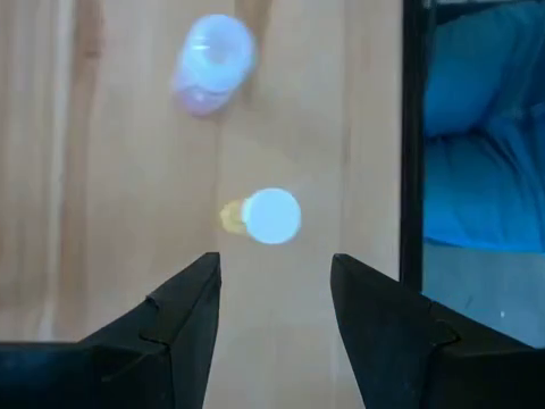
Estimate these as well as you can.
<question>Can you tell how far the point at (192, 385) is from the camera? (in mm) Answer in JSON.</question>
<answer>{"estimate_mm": 72}</answer>
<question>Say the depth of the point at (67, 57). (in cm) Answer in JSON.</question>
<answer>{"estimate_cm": 20.2}</answer>
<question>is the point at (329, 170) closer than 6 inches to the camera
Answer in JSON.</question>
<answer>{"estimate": false}</answer>
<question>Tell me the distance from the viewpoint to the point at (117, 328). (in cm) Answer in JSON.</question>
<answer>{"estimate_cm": 6.1}</answer>
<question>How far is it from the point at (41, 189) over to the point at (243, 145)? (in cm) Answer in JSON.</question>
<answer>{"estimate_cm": 12.2}</answer>
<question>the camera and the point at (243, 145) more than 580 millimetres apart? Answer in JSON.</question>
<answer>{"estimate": false}</answer>
